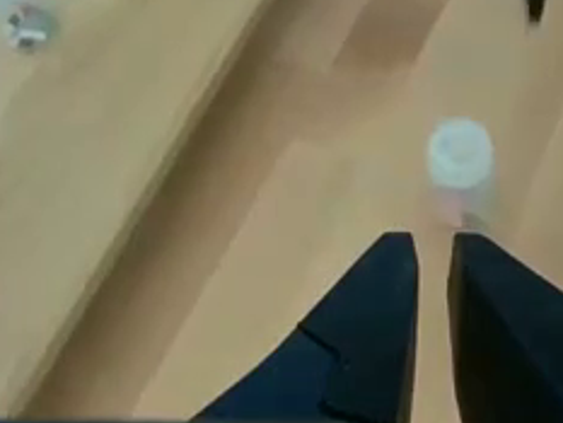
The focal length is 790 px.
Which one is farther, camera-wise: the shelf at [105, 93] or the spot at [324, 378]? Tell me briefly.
Probably the shelf at [105, 93].
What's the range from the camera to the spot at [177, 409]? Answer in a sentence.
Its depth is about 0.406m.
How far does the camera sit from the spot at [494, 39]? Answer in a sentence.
That's 0.470m.
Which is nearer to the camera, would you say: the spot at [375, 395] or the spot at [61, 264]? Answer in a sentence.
The spot at [375, 395] is nearer.
